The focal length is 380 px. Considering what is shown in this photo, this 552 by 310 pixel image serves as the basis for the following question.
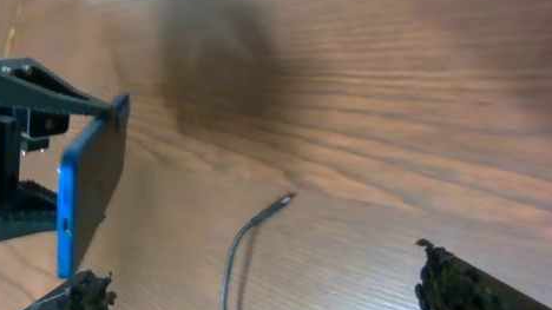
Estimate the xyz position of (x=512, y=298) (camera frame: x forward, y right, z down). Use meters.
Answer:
(0.073, 0.043, 0.026)

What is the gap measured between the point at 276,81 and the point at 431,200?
0.156m

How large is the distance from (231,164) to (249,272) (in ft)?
0.310

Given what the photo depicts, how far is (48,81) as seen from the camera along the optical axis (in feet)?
0.795

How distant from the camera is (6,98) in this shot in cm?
20.6

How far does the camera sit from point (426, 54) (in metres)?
0.257

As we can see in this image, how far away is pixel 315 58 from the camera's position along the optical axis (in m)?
0.308

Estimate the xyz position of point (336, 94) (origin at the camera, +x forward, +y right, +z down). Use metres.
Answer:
(0.291, 0.045, -0.045)

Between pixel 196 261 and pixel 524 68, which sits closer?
pixel 524 68

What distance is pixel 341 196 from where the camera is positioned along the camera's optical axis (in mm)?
275

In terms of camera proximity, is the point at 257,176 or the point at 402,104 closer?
the point at 402,104

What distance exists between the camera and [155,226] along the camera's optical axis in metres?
0.391

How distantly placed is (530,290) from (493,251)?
0.024 metres

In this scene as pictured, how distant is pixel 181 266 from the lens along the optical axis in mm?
358

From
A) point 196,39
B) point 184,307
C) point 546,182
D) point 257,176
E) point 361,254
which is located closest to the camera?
point 546,182

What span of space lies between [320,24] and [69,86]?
0.194 metres

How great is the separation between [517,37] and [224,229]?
0.820ft

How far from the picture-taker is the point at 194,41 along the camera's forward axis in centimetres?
40.1

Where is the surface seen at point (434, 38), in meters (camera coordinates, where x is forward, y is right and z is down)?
(0.256, 0.103, -0.076)

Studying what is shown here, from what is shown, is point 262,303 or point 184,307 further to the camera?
point 184,307

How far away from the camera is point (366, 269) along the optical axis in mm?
256

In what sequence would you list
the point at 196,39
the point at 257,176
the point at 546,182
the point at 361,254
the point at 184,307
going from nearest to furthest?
the point at 546,182
the point at 361,254
the point at 257,176
the point at 184,307
the point at 196,39

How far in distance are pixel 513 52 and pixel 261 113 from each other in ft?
0.598
